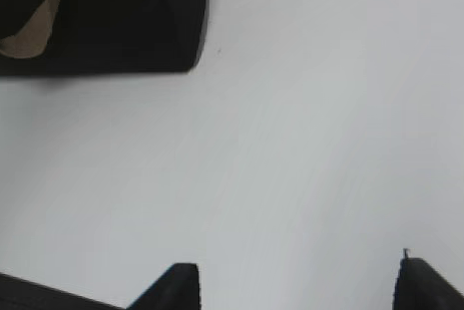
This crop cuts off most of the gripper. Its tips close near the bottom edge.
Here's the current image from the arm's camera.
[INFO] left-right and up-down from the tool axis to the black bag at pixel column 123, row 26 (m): 0.13 left / 0.03 up
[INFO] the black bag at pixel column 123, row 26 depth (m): 0.39
